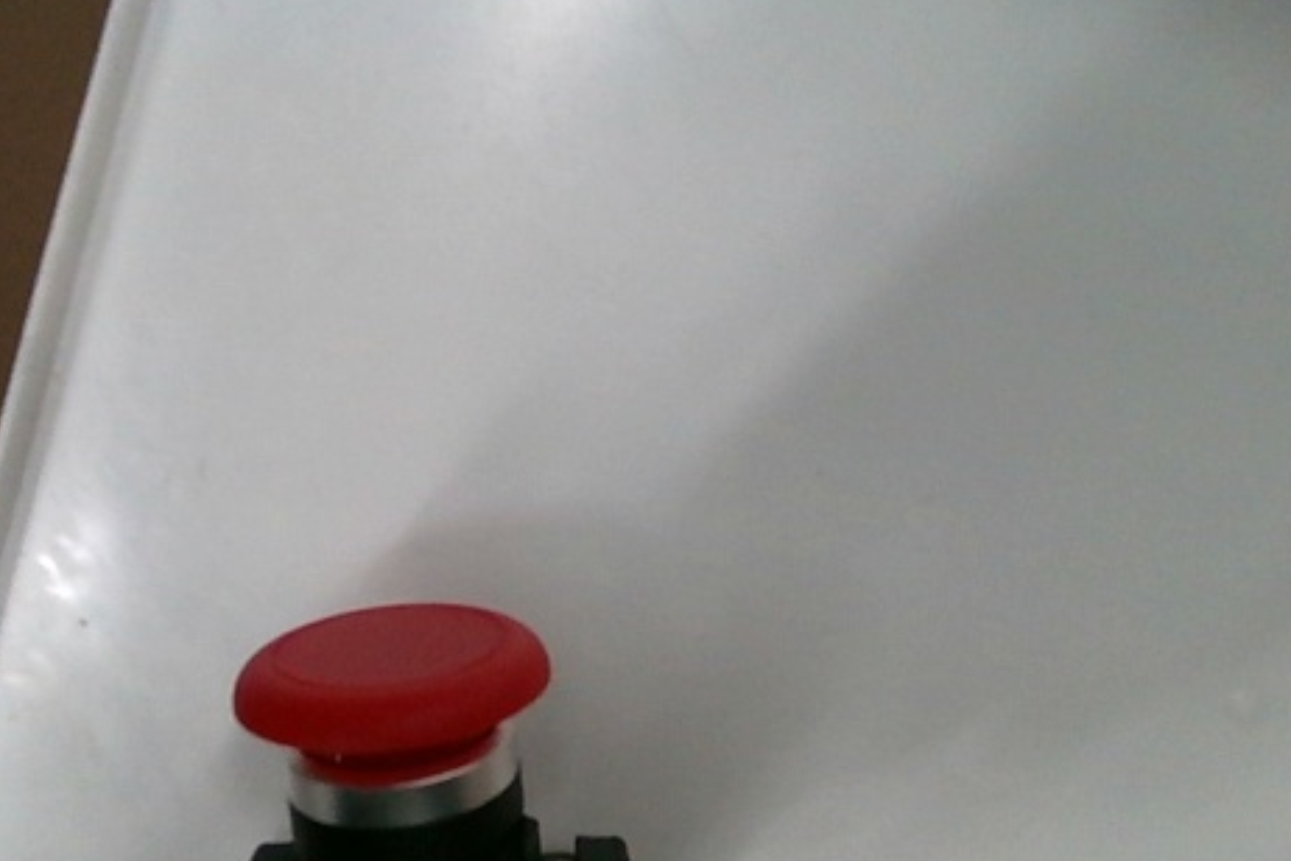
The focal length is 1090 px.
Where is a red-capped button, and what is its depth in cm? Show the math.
Pixel: (395, 691)
Endpoints: (235, 702), (545, 683)
Apparent size = √((545 - 235)² + (702 - 683)²) = 311 px
Real size ≈ 3.8 cm
Distance = focal length · real size / apparent size = 1090 · 3.8 / 311 = 13.3 cm
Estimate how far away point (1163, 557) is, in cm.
16.4
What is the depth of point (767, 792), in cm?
17.2
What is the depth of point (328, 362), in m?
0.161
